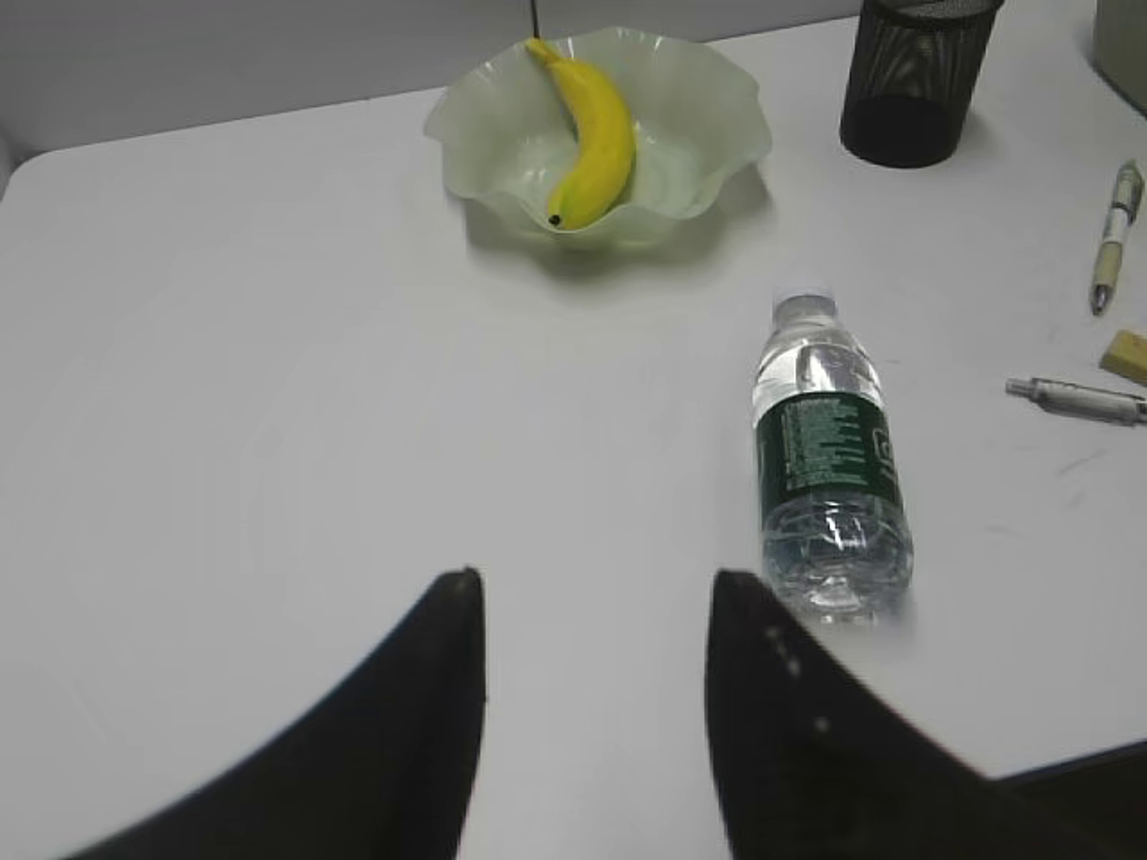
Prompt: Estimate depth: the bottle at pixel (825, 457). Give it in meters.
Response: ~0.363 m.

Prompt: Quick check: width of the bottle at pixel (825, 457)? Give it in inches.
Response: ~2.2 in.

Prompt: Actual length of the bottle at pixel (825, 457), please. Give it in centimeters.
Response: ~16.2 cm.

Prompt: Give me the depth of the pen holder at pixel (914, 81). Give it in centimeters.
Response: ~54.0 cm.

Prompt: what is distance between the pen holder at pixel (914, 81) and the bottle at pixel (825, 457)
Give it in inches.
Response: ~11.7 in.

